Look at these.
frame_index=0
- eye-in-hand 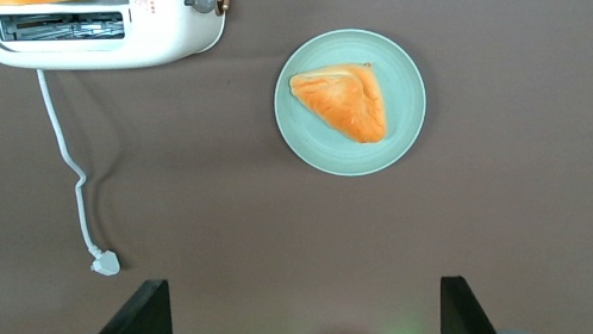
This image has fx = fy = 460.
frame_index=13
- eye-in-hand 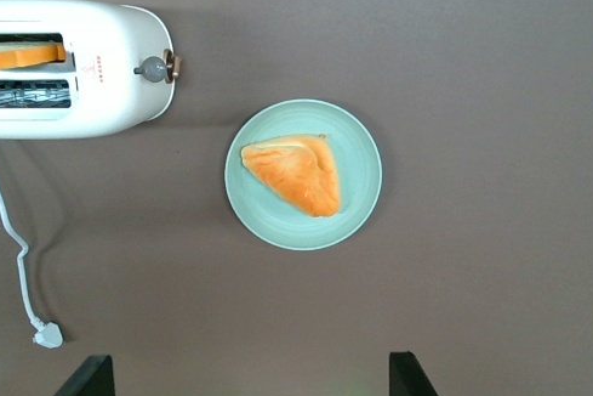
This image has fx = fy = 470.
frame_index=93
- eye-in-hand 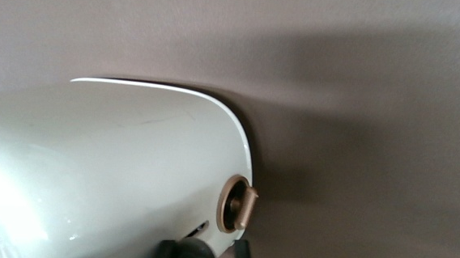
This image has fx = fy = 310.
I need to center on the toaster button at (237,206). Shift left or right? right
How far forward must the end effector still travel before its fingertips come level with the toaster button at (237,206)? about 0.049m
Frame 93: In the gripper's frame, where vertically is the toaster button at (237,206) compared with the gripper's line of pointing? 0.006m up
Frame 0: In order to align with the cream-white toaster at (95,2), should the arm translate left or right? left
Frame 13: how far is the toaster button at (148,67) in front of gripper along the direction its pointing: about 0.307m
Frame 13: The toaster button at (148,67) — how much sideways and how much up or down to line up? 0.122m to the left; 0.130m up
